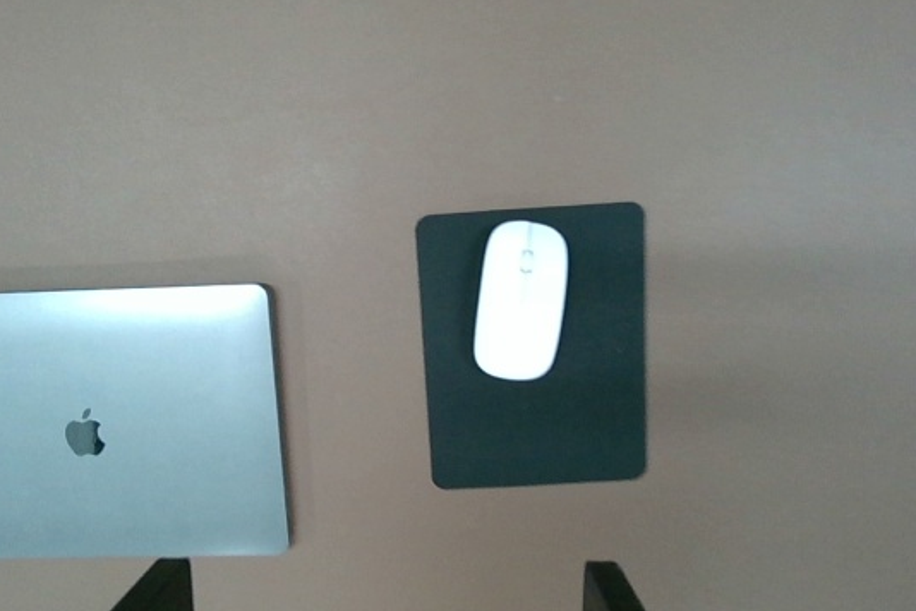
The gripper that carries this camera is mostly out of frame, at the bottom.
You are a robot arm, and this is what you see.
### The white mouse seen at (524, 275): lateral and vertical shift needed to align the TCP?
right 7.5 centimeters, up 8.3 centimeters

### How much does the wrist need to advance for the fingertips to be even with the white mouse seen at (524, 275)?
~30.1 centimeters

